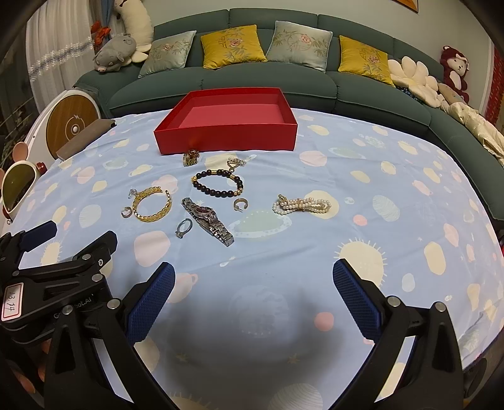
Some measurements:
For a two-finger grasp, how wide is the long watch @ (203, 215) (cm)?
Approximately 2.3 cm.
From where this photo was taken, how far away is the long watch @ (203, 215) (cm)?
22.3 cm from the camera.
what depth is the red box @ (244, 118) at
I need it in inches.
Its depth is about 16.0 in.
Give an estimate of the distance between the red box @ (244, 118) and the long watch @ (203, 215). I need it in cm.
It's about 27.8 cm.
